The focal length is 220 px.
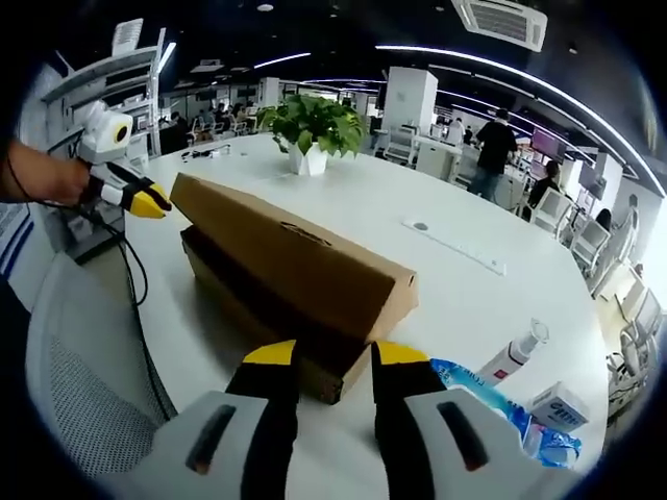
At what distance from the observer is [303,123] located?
604mm

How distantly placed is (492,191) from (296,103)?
2.69 m

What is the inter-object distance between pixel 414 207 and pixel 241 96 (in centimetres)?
753.0

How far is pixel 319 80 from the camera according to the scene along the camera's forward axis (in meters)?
5.53

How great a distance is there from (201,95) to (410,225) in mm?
7493

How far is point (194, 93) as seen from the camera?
4.44m

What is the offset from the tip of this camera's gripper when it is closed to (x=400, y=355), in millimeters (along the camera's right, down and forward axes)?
(19, -5, -39)

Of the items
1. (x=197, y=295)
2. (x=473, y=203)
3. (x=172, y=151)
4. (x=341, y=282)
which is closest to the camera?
(x=341, y=282)

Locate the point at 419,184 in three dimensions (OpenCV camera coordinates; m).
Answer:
(0.352, -0.254, 0.836)

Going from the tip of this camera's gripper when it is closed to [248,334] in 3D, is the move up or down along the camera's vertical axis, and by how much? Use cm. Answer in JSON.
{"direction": "down", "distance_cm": 5.1}

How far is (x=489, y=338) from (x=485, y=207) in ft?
2.29

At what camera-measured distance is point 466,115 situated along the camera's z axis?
4.70 metres

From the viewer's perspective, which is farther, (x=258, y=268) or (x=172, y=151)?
(x=172, y=151)

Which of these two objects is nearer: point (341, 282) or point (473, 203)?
point (341, 282)

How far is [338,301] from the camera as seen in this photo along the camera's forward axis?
0.366 feet

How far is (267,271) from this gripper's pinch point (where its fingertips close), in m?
0.07

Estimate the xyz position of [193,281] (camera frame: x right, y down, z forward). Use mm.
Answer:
(-230, 58, 302)

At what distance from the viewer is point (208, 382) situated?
182 mm

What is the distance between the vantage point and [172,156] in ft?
3.51

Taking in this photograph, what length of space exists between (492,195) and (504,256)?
8.190ft

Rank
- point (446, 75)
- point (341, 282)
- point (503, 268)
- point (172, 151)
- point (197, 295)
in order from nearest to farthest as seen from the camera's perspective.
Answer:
point (341, 282), point (197, 295), point (503, 268), point (172, 151), point (446, 75)

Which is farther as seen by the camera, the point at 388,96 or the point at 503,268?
the point at 388,96

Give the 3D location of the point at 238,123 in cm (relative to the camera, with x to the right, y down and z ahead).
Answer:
(-251.0, -321.2, 469.0)

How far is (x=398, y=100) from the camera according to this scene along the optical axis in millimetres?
4228

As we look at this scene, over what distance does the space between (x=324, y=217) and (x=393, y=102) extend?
5.29 m

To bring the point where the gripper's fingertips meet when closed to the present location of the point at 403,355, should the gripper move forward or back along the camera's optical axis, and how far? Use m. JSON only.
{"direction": "back", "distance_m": 0.039}

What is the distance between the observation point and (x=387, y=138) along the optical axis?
3.14 m
